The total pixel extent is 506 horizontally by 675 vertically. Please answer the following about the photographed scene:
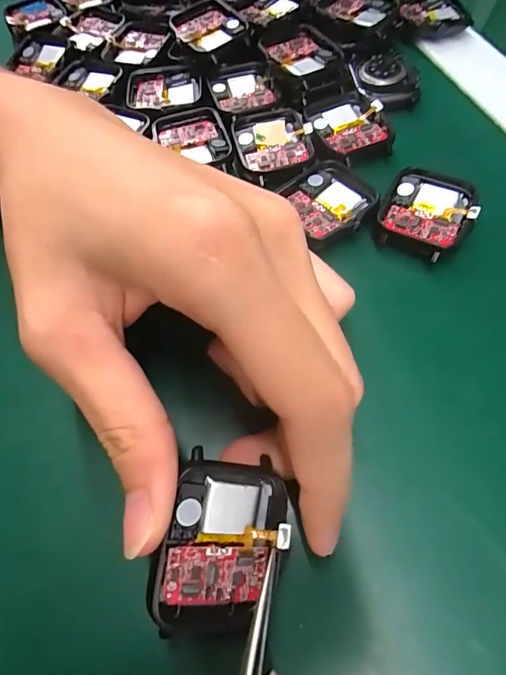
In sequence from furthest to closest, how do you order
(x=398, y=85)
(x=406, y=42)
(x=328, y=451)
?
1. (x=406, y=42)
2. (x=398, y=85)
3. (x=328, y=451)

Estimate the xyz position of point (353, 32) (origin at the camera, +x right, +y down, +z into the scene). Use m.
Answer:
(0.058, -0.176, 0.232)

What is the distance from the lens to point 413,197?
0.18m

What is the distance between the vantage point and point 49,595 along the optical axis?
0.472ft

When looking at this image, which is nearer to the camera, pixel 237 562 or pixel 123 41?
pixel 237 562

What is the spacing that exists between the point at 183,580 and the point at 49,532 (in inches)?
2.80

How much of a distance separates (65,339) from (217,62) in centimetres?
19.8

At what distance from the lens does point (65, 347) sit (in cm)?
10.8

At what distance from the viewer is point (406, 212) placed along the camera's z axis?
0.18 metres

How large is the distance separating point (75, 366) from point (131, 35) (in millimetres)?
248

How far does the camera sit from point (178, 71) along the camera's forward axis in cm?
23.0

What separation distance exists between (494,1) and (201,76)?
0.75 metres

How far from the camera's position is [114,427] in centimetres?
10.8

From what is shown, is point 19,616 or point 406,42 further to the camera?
point 406,42

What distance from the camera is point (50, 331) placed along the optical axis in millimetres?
107

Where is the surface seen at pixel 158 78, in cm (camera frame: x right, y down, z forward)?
(-5.5, -15.0, 23.4)

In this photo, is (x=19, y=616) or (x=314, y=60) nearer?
(x=19, y=616)

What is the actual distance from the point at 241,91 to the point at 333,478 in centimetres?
21.5

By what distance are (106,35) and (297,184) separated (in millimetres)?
179

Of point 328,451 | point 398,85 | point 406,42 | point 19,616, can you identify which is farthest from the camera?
point 406,42

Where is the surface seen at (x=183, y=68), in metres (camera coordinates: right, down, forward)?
(-0.040, -0.152, 0.228)

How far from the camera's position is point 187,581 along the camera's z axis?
0.364 feet

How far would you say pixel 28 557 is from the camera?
0.15m
